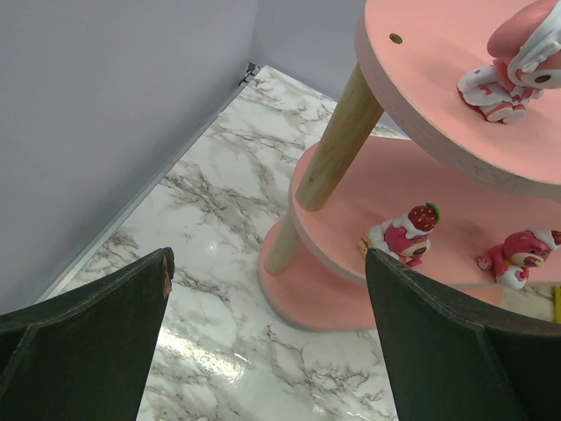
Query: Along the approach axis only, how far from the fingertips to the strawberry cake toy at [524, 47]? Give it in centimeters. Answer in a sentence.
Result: The approach-axis offset between the TCP and the strawberry cake toy at [524, 47] is 6.2 cm.
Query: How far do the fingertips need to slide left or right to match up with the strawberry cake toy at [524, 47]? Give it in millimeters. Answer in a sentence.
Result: With respect to the gripper tips, the lateral displacement of the strawberry cake toy at [524, 47] is 106 mm to the right.
